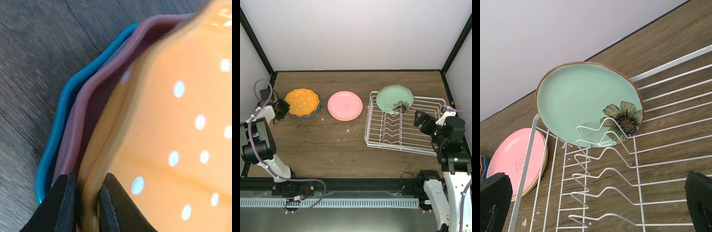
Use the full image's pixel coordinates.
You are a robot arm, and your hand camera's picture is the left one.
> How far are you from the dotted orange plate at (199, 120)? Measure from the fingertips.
approx 72 millimetres
